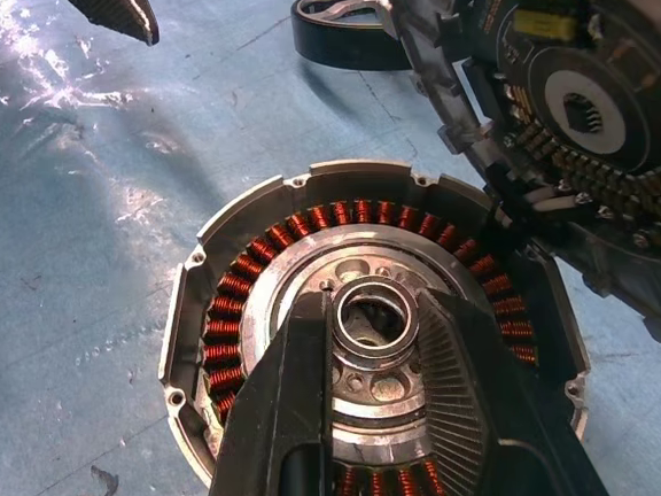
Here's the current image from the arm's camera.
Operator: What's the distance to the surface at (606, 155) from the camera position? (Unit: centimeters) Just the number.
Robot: 7.6
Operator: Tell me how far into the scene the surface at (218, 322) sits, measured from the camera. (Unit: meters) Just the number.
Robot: 0.109
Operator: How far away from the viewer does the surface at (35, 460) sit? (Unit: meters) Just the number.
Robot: 0.113
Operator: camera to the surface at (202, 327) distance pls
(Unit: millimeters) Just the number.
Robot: 109
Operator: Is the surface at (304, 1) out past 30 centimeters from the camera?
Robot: Nope
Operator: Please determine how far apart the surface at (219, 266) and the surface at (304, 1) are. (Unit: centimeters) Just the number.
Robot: 12.8
